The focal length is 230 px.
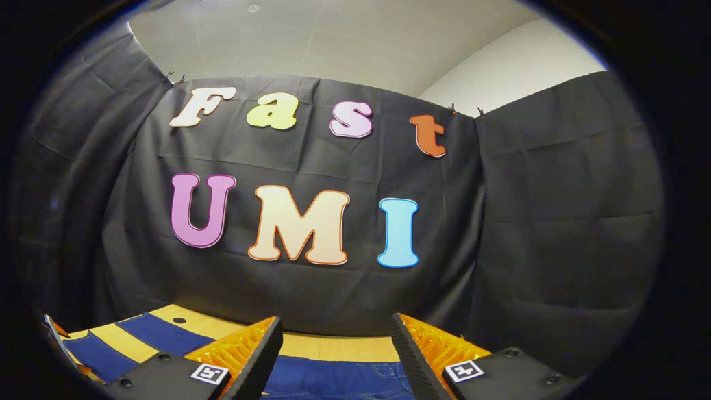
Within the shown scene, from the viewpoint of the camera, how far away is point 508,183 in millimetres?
833

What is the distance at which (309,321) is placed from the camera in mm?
671

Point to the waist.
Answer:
[401,377]

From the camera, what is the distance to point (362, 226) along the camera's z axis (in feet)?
2.545

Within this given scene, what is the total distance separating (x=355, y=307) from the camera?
711mm

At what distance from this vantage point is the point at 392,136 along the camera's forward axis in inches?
35.48

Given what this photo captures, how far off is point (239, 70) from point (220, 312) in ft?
7.557

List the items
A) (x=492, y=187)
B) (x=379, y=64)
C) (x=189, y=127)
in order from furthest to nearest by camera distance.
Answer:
(x=379, y=64) > (x=492, y=187) > (x=189, y=127)

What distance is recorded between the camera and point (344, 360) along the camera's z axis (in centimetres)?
49.7

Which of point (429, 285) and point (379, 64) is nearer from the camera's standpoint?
point (429, 285)

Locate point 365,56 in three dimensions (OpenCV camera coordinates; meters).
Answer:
(0.116, -1.427, 1.510)

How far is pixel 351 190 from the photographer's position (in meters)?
0.796

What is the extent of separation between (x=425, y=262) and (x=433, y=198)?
30.0 centimetres

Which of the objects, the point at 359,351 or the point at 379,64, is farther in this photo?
the point at 379,64

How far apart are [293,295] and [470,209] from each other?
2.872 ft

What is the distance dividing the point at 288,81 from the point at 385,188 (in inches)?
28.57

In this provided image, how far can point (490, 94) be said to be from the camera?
3.418 ft

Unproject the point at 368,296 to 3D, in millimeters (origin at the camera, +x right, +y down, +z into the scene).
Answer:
(54, 397, 728)
